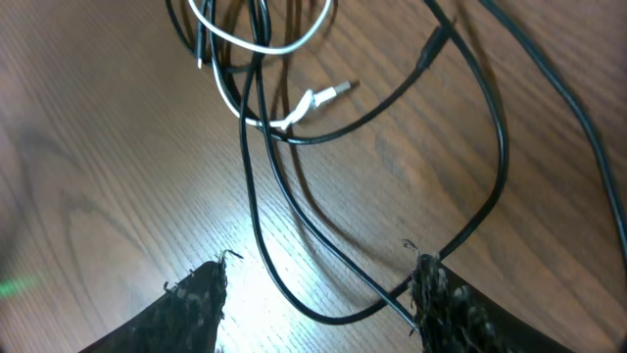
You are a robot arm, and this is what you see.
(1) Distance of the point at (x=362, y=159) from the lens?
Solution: 21.1 cm
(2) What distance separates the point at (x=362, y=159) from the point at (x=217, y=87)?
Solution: 12.7 cm
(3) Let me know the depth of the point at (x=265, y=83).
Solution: 23.4 cm
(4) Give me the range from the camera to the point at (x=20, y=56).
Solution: 31.4 cm
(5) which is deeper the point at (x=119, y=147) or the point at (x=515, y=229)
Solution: the point at (x=119, y=147)
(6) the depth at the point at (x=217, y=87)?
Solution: 24.6 cm
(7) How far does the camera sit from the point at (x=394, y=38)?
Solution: 20.8 cm
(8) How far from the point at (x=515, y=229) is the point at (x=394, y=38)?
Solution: 14.0 cm
